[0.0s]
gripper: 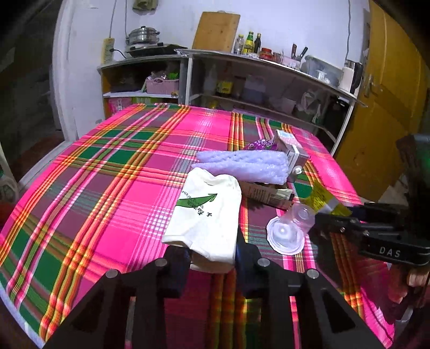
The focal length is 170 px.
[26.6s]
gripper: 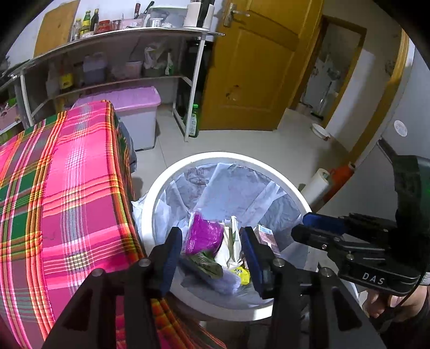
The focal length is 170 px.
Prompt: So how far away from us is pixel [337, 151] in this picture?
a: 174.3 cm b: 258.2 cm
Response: a

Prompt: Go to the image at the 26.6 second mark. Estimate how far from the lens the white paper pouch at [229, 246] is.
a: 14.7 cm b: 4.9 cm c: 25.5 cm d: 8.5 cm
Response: c

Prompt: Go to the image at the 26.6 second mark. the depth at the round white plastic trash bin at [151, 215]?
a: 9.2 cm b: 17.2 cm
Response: b

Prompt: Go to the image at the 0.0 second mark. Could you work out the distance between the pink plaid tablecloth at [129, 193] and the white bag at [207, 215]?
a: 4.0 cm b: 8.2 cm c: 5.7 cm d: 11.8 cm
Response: d

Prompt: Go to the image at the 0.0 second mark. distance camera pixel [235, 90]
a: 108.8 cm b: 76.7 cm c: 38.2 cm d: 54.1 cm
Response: a

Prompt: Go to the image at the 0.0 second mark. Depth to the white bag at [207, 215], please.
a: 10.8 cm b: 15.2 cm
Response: a

